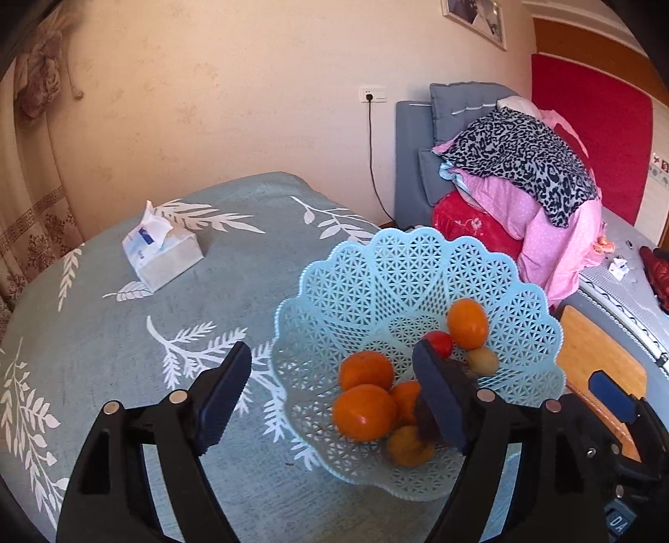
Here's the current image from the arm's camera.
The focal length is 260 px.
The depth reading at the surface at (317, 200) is 0.435 m.
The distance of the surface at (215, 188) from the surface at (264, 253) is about 0.251 m.
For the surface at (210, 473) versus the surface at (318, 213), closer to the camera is the surface at (210, 473).
